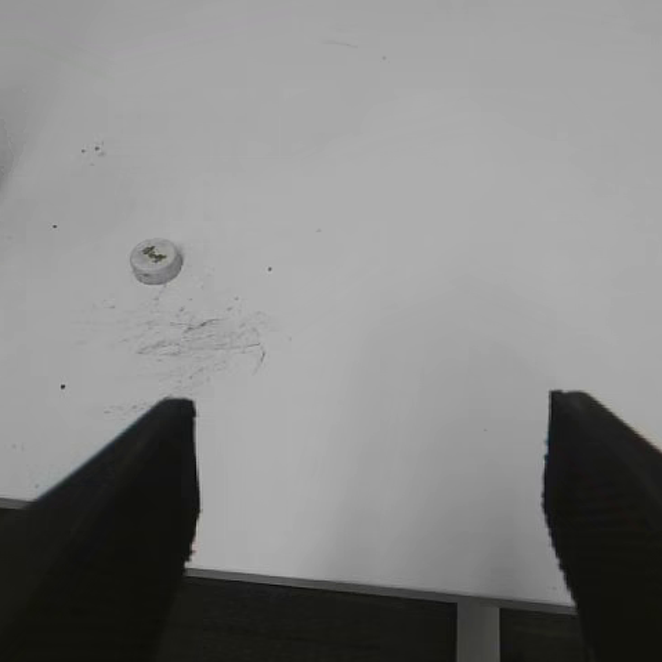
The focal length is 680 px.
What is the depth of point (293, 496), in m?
0.350
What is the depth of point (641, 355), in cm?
40.6
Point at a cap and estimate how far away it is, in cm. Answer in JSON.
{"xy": [155, 260], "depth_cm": 42.3}
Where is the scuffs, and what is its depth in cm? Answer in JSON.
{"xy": [194, 336], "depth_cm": 40.5}
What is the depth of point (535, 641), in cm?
106.9
